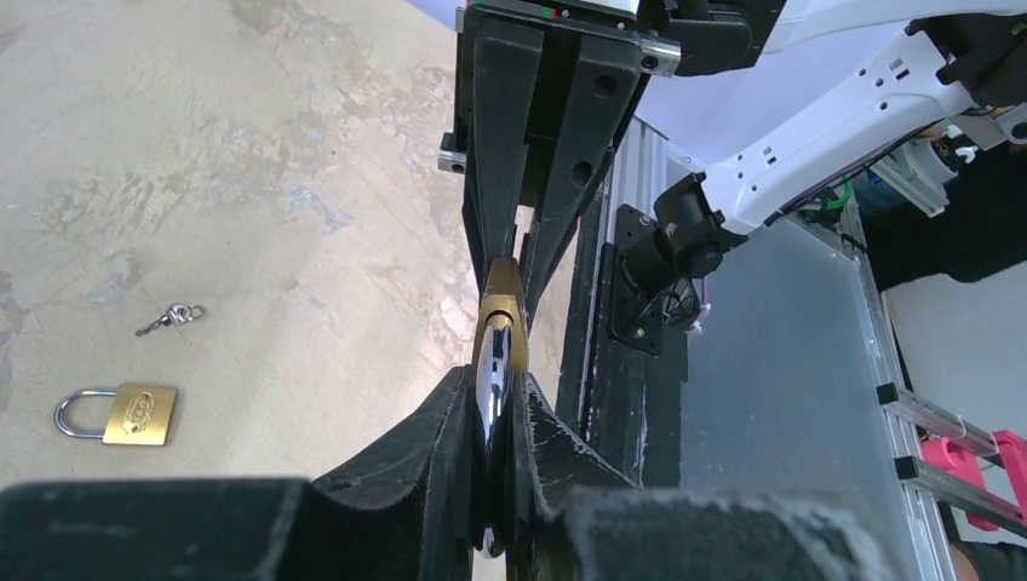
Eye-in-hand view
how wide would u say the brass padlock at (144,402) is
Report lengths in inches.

Approximately 1.3 in.

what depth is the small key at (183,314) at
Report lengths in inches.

About 14.4 in from the camera.

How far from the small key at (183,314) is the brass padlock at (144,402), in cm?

It's about 6.9 cm.

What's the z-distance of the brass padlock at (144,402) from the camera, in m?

0.324 m, roughly.

